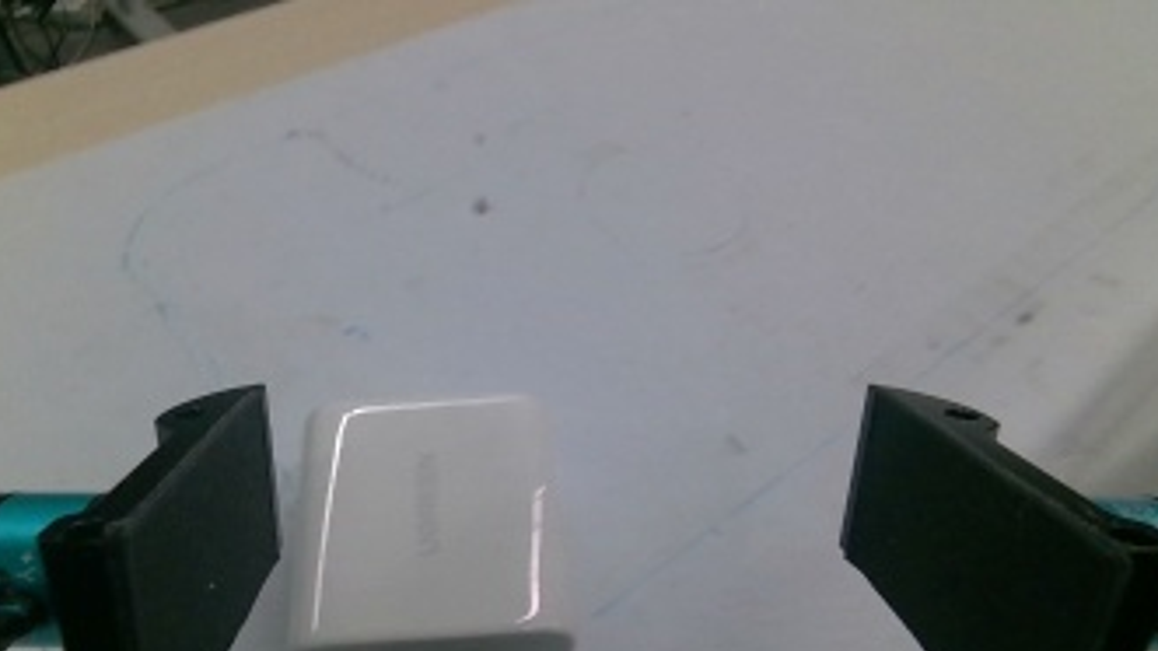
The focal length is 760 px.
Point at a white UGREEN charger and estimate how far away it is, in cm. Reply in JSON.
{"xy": [428, 554], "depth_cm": 12.8}
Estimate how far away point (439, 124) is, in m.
0.24
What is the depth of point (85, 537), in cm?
6.8
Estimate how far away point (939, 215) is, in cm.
22.4
